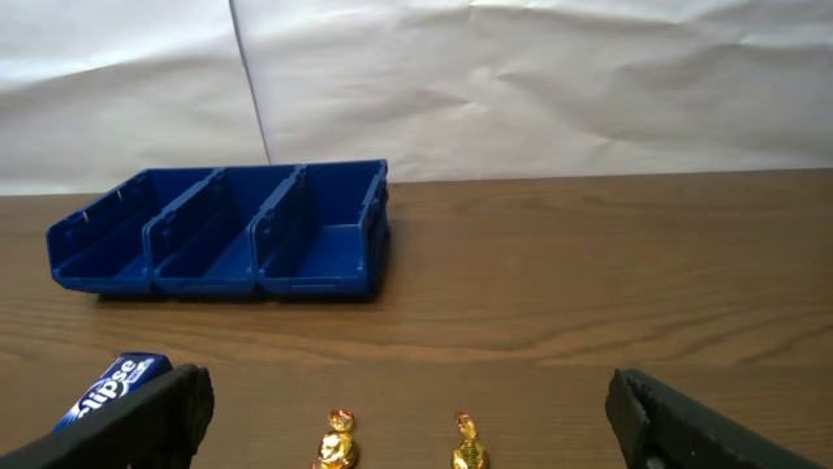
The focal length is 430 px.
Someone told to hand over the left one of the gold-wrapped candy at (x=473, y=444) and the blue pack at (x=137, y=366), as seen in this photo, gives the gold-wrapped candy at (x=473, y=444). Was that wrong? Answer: Yes
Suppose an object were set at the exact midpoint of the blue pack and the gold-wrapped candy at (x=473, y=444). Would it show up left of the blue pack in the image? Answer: No
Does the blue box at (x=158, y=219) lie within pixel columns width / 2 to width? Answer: No
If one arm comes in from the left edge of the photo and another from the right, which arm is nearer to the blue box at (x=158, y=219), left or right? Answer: Left
